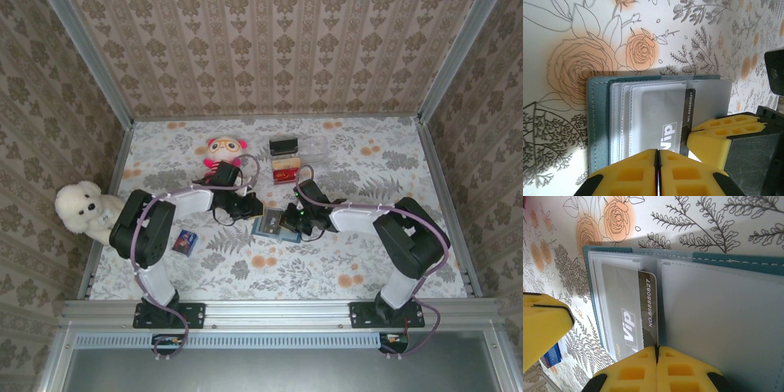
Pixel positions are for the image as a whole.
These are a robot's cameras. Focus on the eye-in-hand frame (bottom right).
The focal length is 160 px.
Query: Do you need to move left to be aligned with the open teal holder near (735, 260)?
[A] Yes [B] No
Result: B
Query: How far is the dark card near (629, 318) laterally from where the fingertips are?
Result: Left: 18 mm.
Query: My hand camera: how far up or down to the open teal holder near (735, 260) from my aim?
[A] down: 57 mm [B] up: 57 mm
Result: B
